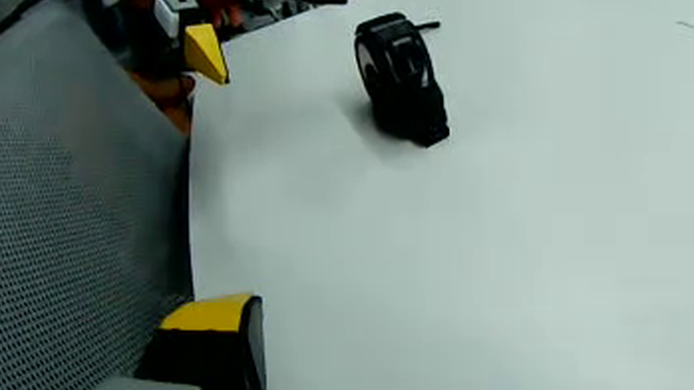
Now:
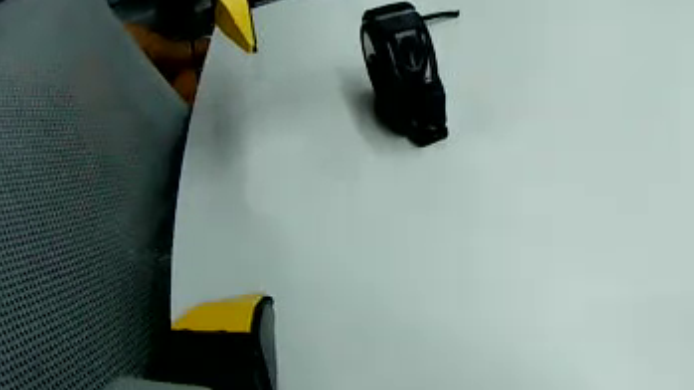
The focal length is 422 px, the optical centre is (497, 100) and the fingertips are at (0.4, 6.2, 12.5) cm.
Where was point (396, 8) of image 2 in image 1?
[389, 19]
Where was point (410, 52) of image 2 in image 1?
[408, 58]
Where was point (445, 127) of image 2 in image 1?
[446, 127]
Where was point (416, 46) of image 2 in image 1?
[413, 52]
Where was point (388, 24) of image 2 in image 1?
[384, 34]
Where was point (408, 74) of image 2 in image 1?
[407, 79]
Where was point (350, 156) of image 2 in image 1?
[353, 163]
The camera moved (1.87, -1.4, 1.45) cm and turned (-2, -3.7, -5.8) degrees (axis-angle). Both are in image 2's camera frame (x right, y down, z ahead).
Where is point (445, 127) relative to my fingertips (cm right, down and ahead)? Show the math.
Same point in image 1: (446, 127)
Lens distortion: small
Corrected for the turn = (446, 127) rotated by (2, 3.7, 5.8) degrees = (472, 108)
Shift in x = 472 - 445 = 27 px
Pixels from centre = 472 - 497 = -25 px
Depth = (focal length * move right - pixels from centre * move ahead) / shift = (422 * 1.87 - (-25) * 1.45) / 27 = (789.14 - (-36.25)) / 27 = 825.39 / 27 = 30.6 cm
Right of the camera = (x - centre x) * depth / focal length = (445 - 497) * 30.6 / 422 = -3.8 cm
Down from the camera = (y - centre y) * depth / focal length = (127 - 100) * 30.6 / 422 = 2.0 cm
Offset = (right, down, depth) - fingertips = (-3.8, 2.0, 30.6) - (0.4, 6.2, 12.5) = (-4.2, -4.2, 18.1) cm
Between the fingers? no
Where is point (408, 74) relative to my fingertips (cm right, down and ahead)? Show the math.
Same point in image 1: (407, 79)
Lens distortion: small
Corrected for the turn = (407, 79) rotated by (2, 3.7, 5.8) degrees = (438, 57)
Shift in x = 438 - 408 = 30 px
Pixels from centre = 438 - 497 = -59 px
Depth = (focal length * move right - pixels from centre * move ahead) / shift = (422 * 1.87 - (-59) * 1.45) / 30 = (789.14 - (-85.55)) / 30 = 874.69 / 30 = 29.2 cm
Right of the camera ≈ -6.3 cm
Down from the camera ≈ -1.8 cm
Offset = (right, down, depth) - fingertips = (-6.3, -1.8, 29.2) - (0.4, 6.2, 12.5) = (-6.7, -8.0, 16.7) cm
Between the fingers? no
